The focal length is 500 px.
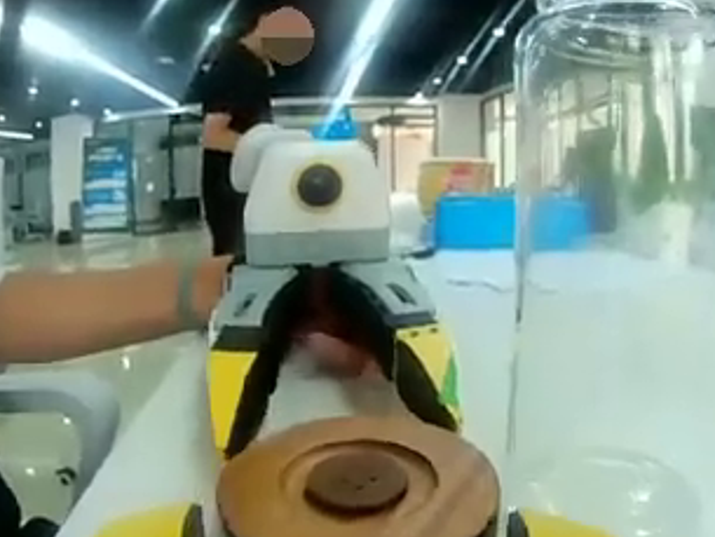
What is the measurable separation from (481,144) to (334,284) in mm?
5914

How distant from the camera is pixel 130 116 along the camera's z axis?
531.2 cm

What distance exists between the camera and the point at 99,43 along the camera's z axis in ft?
14.720

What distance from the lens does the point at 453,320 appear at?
384 millimetres

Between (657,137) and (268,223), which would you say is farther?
(268,223)

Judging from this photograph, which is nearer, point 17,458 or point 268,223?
point 268,223

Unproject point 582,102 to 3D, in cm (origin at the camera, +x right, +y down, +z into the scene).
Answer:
(5.4, -4.0, 10.7)

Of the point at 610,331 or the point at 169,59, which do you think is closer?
the point at 610,331

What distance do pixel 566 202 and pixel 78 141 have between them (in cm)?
631.0

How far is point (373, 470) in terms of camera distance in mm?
108

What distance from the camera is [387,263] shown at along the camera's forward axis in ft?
0.884

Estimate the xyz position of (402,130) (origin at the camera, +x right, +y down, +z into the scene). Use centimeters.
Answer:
(51.5, -161.8, 568.6)

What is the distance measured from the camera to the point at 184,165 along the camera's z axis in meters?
5.541

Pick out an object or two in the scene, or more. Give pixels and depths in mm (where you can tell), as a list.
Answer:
- round brown wooden lid (357, 526): 91 mm
- clear glass jar (641, 193)

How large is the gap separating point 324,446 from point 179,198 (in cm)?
591.5

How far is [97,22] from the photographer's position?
4.124 m

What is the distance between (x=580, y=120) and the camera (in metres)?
0.109

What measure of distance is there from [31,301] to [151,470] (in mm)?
261
